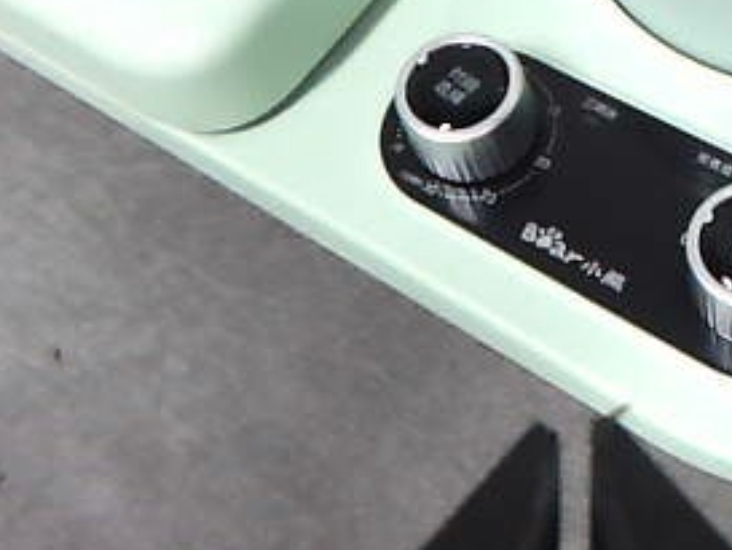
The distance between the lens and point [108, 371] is 38.1 cm.
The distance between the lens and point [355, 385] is 35.4 cm.
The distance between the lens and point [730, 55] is 29.2 cm.
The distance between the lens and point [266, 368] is 36.5 cm.
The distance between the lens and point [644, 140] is 29.6 cm.
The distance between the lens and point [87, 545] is 35.8 cm.
